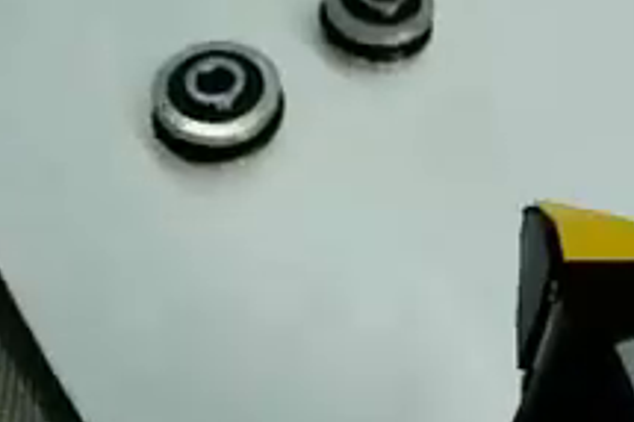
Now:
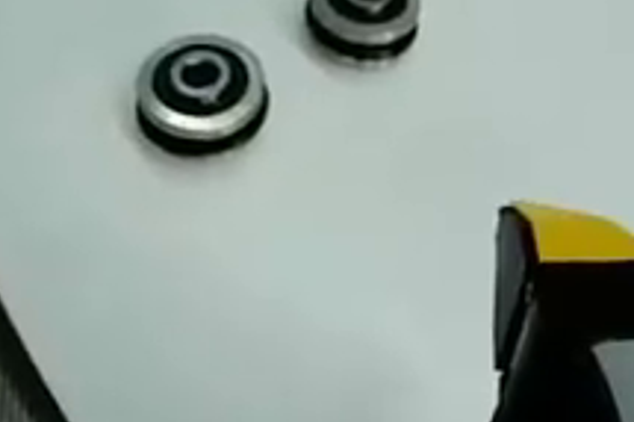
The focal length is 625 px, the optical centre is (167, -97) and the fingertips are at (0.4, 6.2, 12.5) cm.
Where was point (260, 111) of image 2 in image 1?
[276, 116]
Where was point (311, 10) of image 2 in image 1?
[325, 13]
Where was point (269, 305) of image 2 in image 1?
[286, 313]
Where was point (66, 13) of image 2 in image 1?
[79, 21]
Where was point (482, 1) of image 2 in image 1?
out of view
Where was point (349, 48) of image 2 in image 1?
[364, 50]
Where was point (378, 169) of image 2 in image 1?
[395, 173]
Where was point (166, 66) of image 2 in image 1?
[181, 73]
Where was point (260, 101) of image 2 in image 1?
[276, 106]
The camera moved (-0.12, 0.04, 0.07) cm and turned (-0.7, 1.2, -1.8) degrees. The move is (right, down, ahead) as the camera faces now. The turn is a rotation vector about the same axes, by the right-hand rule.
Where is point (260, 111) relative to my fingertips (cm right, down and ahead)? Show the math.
Match in image 1: (276, 116)
Lens distortion: small
With the camera's turn undone = (276, 116) rotated by (0.7, -1.2, 1.8) degrees = (256, 110)
Disparity in x = 256 − 260 = -4 px, too small to triangulate
Estimated depth ≈ 19.5 cm
Right of the camera ≈ 3.0 cm
Down from the camera ≈ 6.8 cm
Offset = (right, down, depth) − fingertips = (3.0, 6.8, 19.5) − (0.4, 6.2, 12.5) = (2.6, 0.6, 7.0) cm
Between the fingers? no
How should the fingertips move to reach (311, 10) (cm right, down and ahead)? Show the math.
Match in image 1: (325, 13)
Lens distortion: small
With the camera's turn undone = (325, 13) rotated by (0.7, -1.2, 1.8) degrees = (307, 9)
Disparity in x = 307 − 311 = -4 px, too small to triangulate
Estimated depth ≈ 22.6 cm
Right of the camera ≈ 5.3 cm
Down from the camera ≈ 4.0 cm
Offset = (right, down, depth) − fingertips = (5.3, 4.0, 22.6) − (0.4, 6.2, 12.5) = (4.9, -2.2, 10.1) cm
Between the fingers? no
